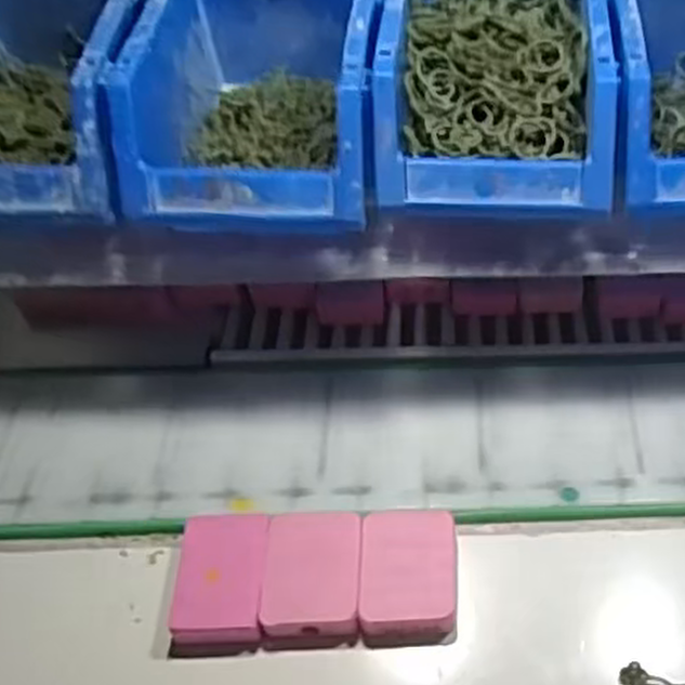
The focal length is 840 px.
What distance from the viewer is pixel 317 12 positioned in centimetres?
56.9

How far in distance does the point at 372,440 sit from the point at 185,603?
0.143 meters

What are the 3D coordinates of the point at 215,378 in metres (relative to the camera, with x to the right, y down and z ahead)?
(-0.079, 0.027, 0.582)

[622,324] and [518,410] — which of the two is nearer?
[518,410]

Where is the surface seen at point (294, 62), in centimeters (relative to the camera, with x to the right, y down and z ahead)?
(-2.4, -17.3, 59.2)

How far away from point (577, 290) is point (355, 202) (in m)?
0.202

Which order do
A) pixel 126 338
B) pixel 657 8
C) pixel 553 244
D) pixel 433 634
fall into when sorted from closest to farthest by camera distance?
pixel 433 634
pixel 553 244
pixel 657 8
pixel 126 338

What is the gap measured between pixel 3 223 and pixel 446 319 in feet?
0.861

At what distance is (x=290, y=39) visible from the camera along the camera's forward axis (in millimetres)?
584

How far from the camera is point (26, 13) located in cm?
59.2

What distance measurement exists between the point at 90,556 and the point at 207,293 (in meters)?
0.208

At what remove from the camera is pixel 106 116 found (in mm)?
474

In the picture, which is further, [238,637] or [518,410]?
[518,410]

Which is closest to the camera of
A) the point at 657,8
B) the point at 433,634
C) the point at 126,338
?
the point at 433,634

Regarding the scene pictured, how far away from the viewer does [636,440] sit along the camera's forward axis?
485 millimetres

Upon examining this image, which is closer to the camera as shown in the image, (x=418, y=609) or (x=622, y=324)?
(x=418, y=609)

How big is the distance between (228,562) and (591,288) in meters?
0.304

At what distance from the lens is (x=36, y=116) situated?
0.558 m

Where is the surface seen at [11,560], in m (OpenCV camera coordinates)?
(-0.180, 0.125, 0.502)

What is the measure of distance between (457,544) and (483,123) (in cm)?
23.0

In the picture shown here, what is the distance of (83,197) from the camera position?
48.0 cm

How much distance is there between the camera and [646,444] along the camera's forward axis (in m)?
0.482

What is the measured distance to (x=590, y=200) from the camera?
0.442 meters
